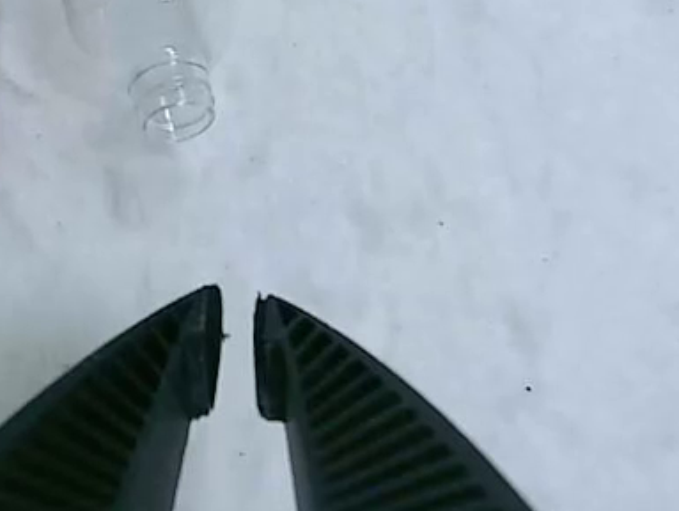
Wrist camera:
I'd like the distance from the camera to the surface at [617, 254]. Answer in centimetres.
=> 24.2 centimetres
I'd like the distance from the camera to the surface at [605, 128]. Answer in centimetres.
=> 26.2 centimetres
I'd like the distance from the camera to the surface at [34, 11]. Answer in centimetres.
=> 25.3 centimetres
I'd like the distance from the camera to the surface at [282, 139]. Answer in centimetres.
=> 24.7 centimetres
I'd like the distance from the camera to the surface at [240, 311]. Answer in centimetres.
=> 22.4 centimetres
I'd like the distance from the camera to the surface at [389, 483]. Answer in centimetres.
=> 9.6 centimetres
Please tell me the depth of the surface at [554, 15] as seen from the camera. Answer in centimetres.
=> 27.9 centimetres
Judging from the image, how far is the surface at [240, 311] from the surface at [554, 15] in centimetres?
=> 15.2 centimetres
